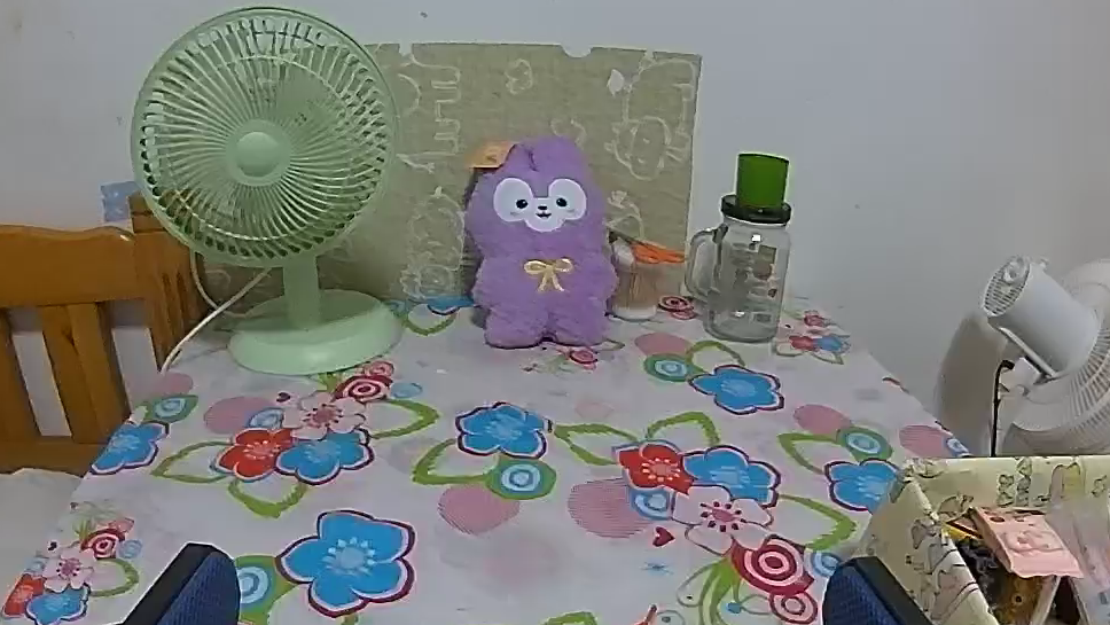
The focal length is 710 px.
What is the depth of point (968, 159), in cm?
78.6
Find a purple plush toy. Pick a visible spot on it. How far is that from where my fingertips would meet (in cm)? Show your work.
Where the fingertips would meet: at (525, 533), depth ≈ 13.1 cm
Purple plush toy: at (534, 213), depth ≈ 67.1 cm
Forward = object depth - fingertip depth = 67.1 - 13.1 = 54.0 cm
Right of the fingertips ≈ 0.8 cm
Down from the fingertips ≈ -16.5 cm
Distance = √(forward² + right² + down²) = √(54.0² + 0.8² + (-16.5)²) = 56.5 cm
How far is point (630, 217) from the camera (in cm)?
78.5
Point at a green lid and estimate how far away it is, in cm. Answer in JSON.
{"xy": [758, 171], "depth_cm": 64.2}
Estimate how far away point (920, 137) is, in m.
0.769
